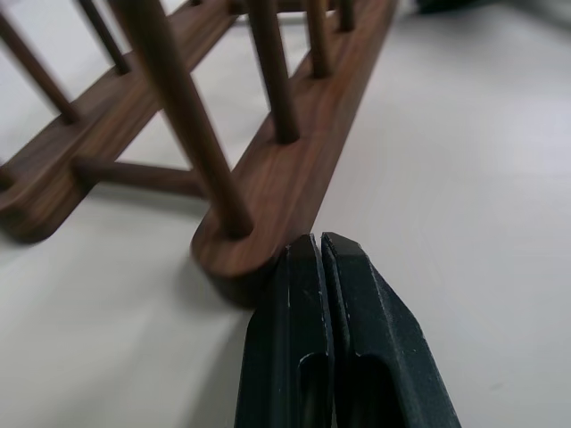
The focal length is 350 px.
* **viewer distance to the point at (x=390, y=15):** 6.8 inches
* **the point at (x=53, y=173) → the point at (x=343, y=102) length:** 4.1 inches
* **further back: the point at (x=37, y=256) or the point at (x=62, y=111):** The point at (x=62, y=111)
